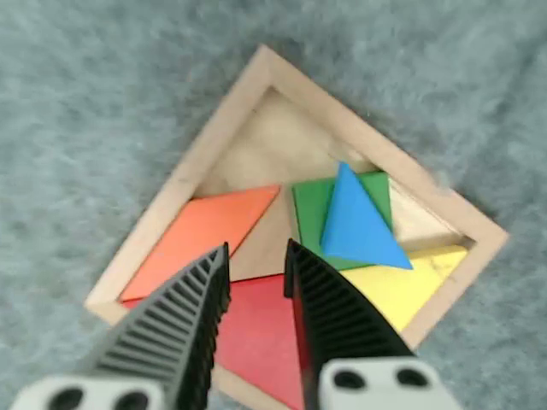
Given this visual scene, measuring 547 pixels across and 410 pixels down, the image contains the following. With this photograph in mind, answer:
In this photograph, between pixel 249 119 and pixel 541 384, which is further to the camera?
pixel 541 384

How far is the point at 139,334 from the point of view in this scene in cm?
8.7

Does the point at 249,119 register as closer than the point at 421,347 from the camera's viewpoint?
Yes

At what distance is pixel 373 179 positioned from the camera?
0.476 feet

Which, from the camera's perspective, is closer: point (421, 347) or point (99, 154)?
point (99, 154)

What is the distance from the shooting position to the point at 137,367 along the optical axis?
7.8 cm

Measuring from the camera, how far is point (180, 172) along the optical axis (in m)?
0.141

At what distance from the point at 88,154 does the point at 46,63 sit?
3.5 cm

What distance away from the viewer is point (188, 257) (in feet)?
0.479

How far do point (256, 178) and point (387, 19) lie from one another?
75 mm

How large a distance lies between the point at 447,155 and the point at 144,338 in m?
0.127

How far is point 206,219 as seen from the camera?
0.472ft

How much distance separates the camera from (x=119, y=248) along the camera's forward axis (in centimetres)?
15.2

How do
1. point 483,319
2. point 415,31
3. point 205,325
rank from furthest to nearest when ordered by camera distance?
point 483,319 > point 415,31 > point 205,325

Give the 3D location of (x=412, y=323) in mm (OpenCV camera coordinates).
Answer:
(59, 49, 157)

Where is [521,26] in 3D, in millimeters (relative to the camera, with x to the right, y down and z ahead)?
(95, -65, 143)

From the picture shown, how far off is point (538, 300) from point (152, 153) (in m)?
0.170

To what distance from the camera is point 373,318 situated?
0.092m

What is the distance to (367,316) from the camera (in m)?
0.092

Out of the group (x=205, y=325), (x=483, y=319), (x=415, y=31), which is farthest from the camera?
(x=483, y=319)

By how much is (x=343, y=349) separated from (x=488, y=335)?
118mm

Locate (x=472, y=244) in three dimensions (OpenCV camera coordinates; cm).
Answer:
(8.1, 1.7, 15.2)

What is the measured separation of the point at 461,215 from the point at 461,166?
20 millimetres
